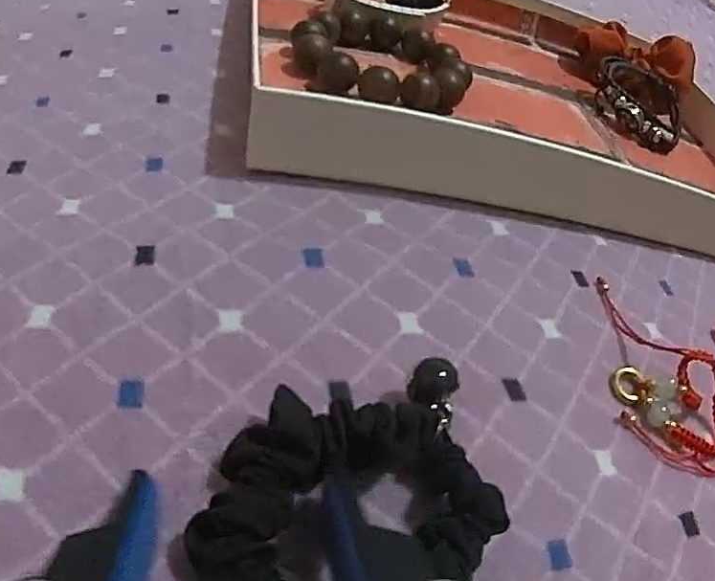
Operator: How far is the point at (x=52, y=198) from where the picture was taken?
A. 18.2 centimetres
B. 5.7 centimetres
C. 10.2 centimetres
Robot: A
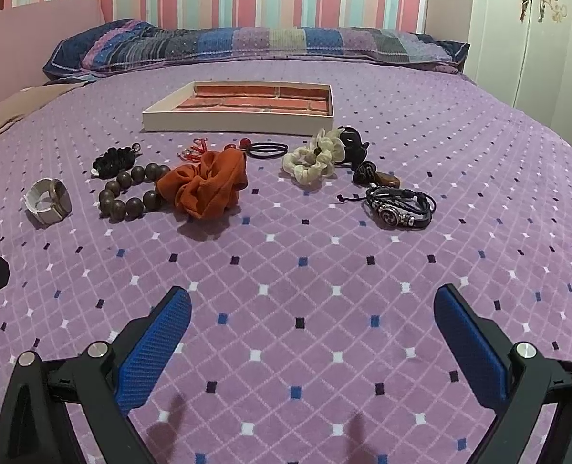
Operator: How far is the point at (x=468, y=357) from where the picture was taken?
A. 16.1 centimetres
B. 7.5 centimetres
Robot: B
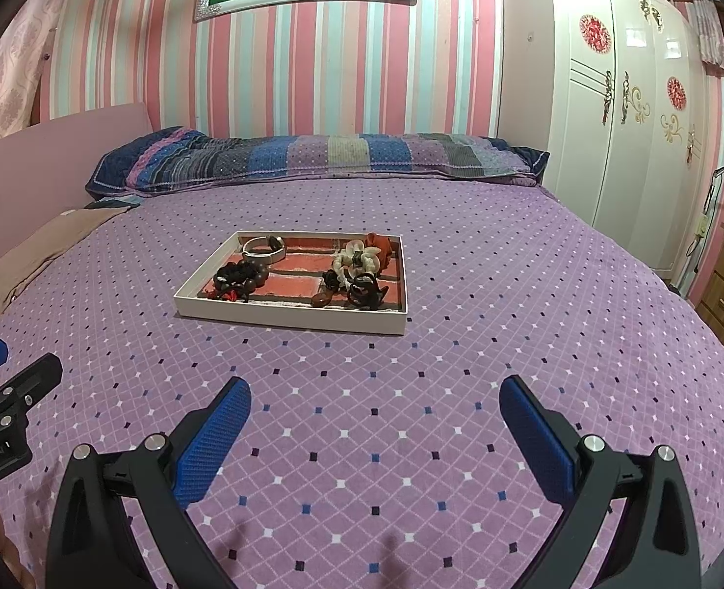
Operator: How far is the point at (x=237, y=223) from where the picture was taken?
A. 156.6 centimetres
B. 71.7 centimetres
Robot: B
